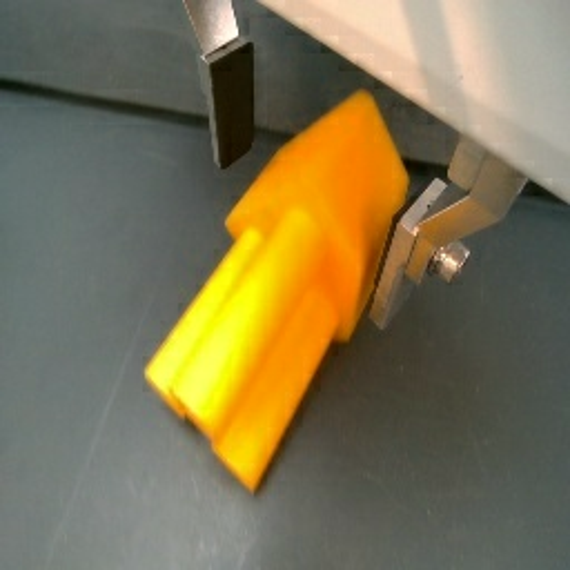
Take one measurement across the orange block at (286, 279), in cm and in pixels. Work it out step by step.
True size ≈ 5.3 cm
Endpoints: (231, 249), (357, 317)
Size in pixels = √((357 − 231)² + (317 − 249)²) = 143 px
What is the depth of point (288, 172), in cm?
12.5
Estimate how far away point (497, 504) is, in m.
0.127
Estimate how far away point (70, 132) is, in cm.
22.7
